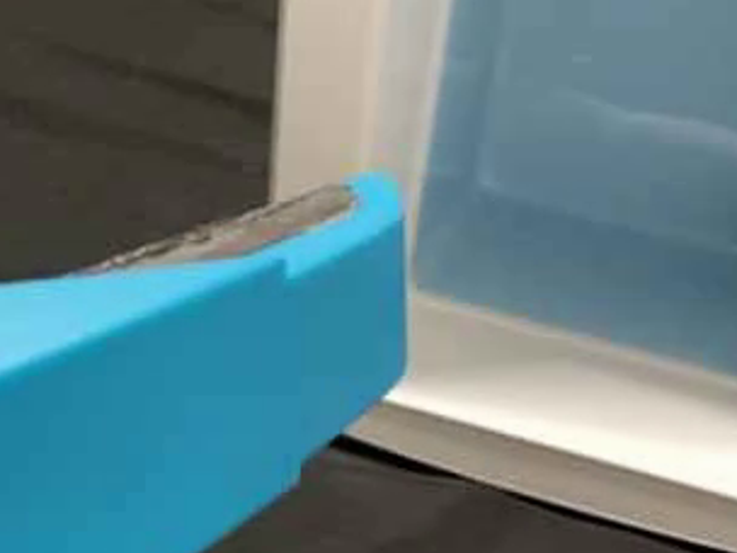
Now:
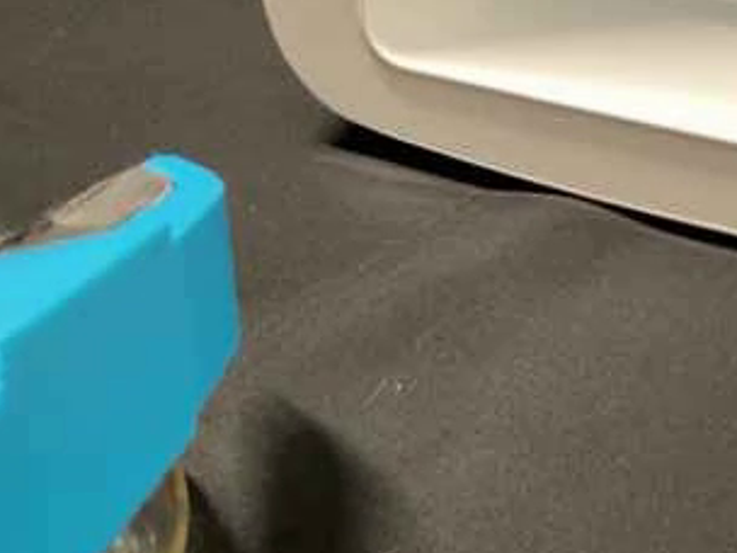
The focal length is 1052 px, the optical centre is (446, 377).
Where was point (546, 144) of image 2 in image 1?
[460, 446]
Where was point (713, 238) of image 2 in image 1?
[572, 514]
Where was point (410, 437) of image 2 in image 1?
out of view
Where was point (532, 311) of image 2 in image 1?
out of view
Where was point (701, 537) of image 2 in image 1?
out of view
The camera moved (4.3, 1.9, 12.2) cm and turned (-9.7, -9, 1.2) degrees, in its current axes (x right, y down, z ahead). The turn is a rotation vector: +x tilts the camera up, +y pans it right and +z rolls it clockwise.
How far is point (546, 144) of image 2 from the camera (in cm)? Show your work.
Match in image 1: (460, 446)
Lens distortion: small
Corrected for the turn = (460, 446) rotated by (9.7, 9, -1.2) degrees = (627, 265)
Parallax in y = 265 - 144 = 121 px
Pixels from centre = 265 - 377 = -112 px
Depth = (focal length * move down - pixels from centre * move ahead) / parallax = (1052 * 1.9 - (-112) * 12.2) / 121 = (1998.8 - (-1366.4)) / 121 = 3365.2 / 121 = 27.8 cm
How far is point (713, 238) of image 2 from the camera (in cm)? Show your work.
Match in image 1: (572, 514)
Lens distortion: small
Corrected for the turn = (572, 514) rotated by (9.7, 9, -1.2) degrees = (744, 332)
Parallax in y = 332 - 238 = 94 px
Pixels from centre = 332 - 377 = -45 px
Depth = (focal length * move down - pixels from centre * move ahead) / parallax = (1052 * 1.9 - (-45) * 12.2) / 94 = (1998.8 - (-549)) / 94 = 2547.8 / 94 = 27.1 cm
